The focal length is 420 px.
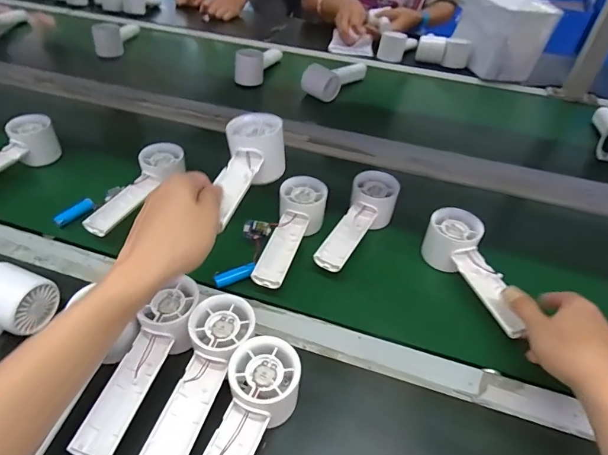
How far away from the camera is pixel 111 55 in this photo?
927 mm

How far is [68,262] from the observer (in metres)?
0.473

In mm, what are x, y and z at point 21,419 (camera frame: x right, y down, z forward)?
(-163, 111, 233)

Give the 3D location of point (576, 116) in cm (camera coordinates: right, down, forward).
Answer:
(58.7, -24.0, 91.4)

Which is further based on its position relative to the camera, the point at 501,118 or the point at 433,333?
the point at 501,118

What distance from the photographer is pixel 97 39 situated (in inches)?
35.23

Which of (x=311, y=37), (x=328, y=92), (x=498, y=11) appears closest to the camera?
(x=328, y=92)

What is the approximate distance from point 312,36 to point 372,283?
1056mm

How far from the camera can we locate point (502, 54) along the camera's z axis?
89.3cm

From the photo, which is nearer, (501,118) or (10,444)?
(10,444)

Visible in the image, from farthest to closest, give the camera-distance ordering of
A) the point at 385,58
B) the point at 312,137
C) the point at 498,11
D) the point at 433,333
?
the point at 385,58, the point at 498,11, the point at 312,137, the point at 433,333

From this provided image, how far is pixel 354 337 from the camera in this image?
42.3 centimetres

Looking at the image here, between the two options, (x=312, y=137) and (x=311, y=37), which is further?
(x=311, y=37)

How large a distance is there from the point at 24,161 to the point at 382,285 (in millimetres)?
524

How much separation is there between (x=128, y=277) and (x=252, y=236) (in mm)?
233

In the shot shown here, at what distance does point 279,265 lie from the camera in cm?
45.9

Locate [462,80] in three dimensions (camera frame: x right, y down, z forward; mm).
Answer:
(339, -316, 904)

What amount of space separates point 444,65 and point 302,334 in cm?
80.1

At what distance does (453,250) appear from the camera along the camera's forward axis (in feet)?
1.565

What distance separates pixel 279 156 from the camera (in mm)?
446

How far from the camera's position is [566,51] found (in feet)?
3.364

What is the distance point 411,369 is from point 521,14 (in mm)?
793
